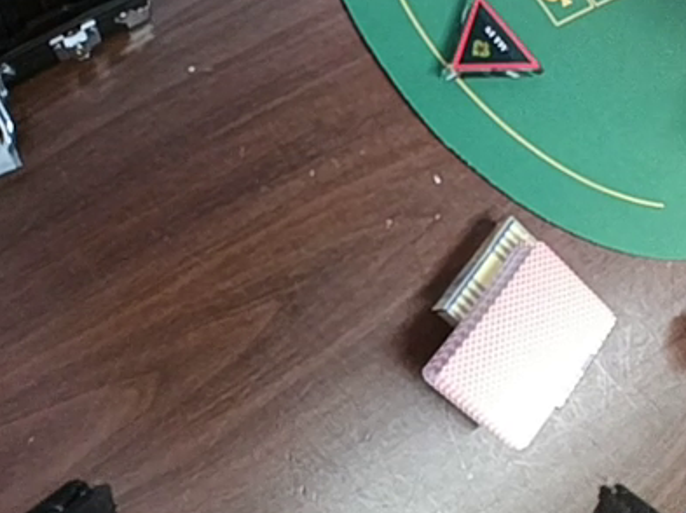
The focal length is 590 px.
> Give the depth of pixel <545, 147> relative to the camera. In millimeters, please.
345 millimeters
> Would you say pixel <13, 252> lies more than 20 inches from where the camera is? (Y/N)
N
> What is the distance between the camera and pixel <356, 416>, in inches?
12.0 inches
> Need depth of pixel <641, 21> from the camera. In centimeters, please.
37.8 centimeters
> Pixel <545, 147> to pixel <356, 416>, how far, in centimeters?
19.6 centimeters
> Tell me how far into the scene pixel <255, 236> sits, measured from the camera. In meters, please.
0.306 meters
